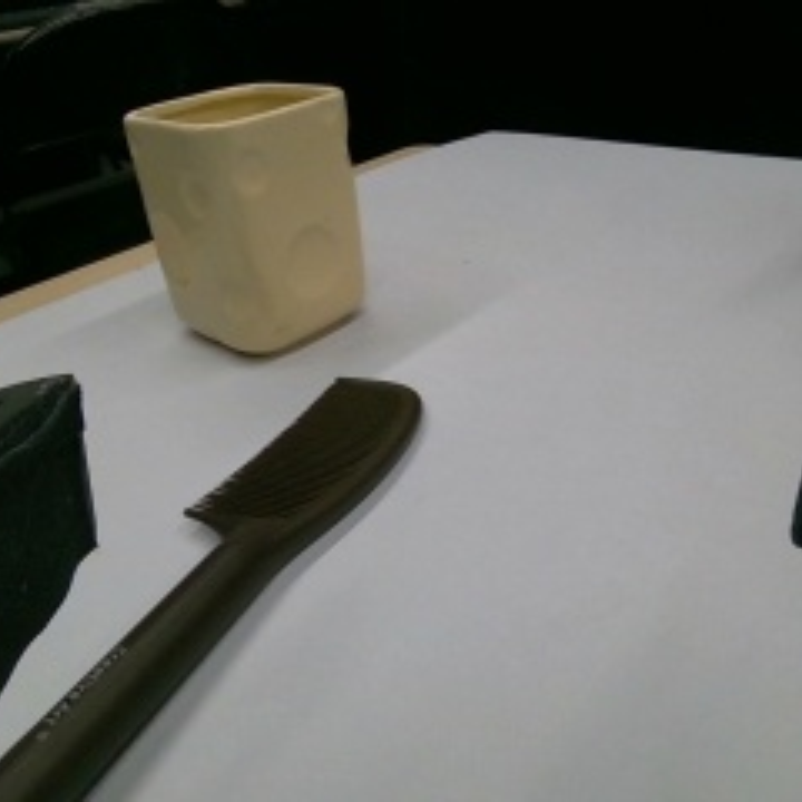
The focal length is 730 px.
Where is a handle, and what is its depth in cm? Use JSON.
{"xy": [55, 763], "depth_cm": 16.1}
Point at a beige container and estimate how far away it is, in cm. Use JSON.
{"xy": [242, 145], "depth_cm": 29.3}
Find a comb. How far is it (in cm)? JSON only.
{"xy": [309, 476], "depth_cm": 25.6}
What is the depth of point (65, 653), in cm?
20.9
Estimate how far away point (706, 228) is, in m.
0.446
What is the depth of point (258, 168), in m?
0.301
